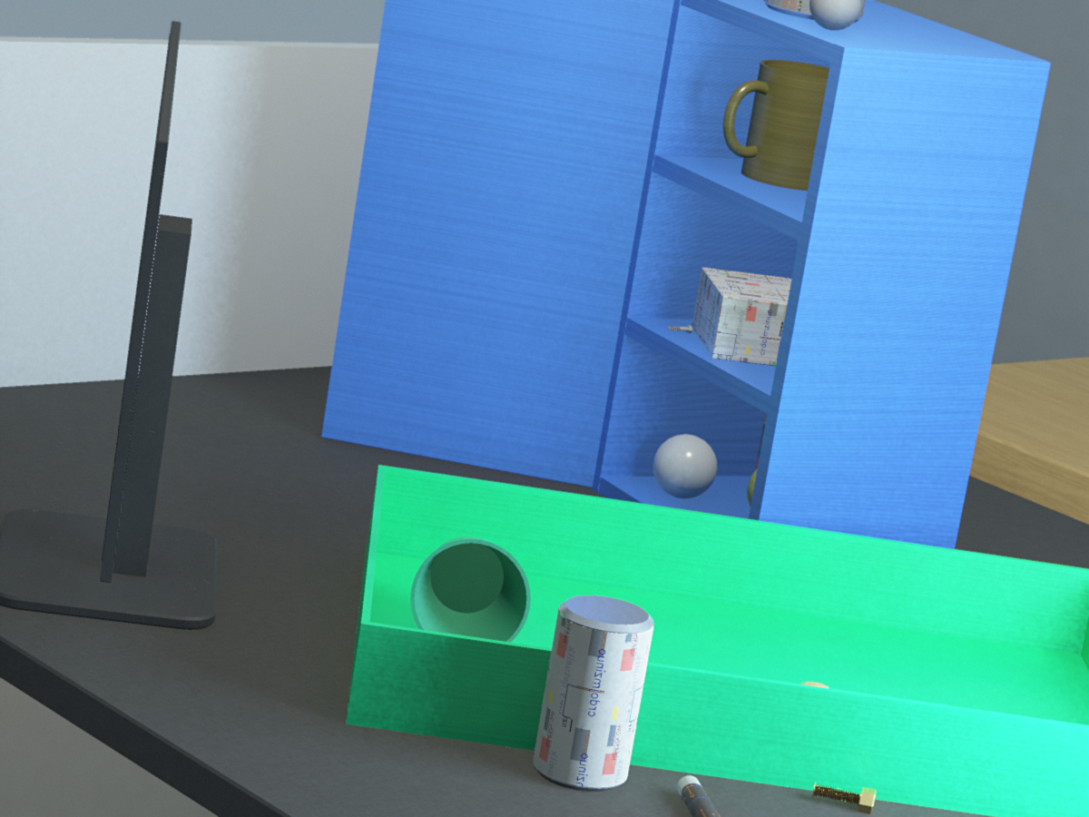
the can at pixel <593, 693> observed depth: 2.29 meters
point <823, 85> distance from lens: 2.87 meters
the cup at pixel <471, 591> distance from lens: 2.58 meters
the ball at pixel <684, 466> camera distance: 2.96 meters
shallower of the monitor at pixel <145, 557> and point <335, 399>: The monitor at pixel <145, 557>
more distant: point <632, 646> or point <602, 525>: Point <602, 525>
